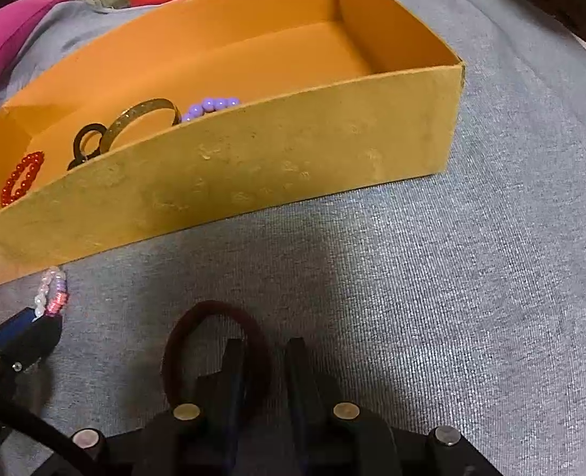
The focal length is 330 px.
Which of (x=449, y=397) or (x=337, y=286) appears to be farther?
(x=337, y=286)

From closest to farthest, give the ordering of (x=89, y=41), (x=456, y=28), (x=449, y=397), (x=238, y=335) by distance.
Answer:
(x=449, y=397) → (x=238, y=335) → (x=456, y=28) → (x=89, y=41)

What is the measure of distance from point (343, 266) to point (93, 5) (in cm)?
68.1

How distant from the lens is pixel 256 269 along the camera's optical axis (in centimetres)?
14.4

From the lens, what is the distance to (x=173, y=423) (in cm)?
6.9

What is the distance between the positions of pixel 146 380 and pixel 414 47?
0.203m

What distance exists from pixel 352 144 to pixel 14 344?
0.184 meters

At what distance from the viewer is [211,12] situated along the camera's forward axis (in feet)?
0.750

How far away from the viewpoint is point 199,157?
122 mm

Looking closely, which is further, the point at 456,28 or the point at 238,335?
the point at 456,28

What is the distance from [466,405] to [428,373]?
0.021m

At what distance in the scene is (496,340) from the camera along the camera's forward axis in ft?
0.365

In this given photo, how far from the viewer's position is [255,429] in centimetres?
11.0

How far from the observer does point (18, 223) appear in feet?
0.426

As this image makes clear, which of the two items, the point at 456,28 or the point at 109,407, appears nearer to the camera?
the point at 109,407

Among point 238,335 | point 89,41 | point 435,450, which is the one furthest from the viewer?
point 89,41

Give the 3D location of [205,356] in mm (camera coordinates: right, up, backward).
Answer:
(-36, -49, -128)

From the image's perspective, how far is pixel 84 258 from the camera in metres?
0.169

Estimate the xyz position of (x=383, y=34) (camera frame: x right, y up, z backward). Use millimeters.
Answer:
(58, 126, -171)

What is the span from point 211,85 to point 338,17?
0.132 m

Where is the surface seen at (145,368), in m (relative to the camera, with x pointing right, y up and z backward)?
(-0.066, -0.058, -0.129)

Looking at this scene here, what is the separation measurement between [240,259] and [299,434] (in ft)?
0.291

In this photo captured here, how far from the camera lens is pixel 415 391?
4.28 inches
